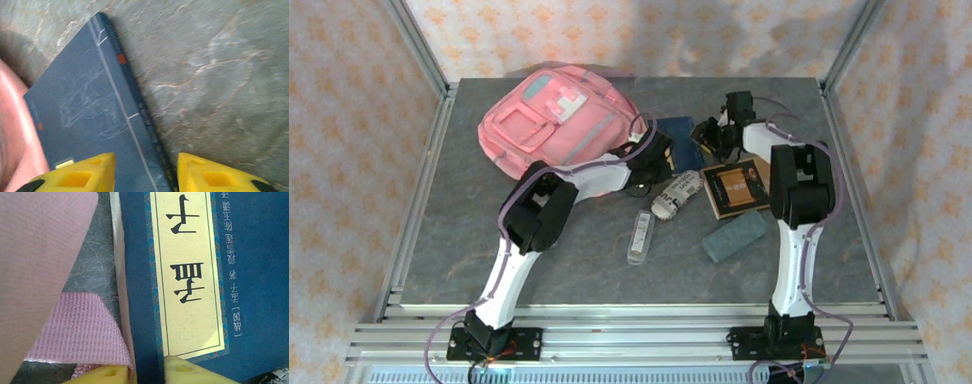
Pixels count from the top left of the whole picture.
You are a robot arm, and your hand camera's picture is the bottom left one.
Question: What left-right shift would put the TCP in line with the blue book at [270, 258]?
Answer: From here, 6.1 cm to the right.

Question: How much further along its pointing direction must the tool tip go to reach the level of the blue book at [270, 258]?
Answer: About 4.6 cm, forward only.

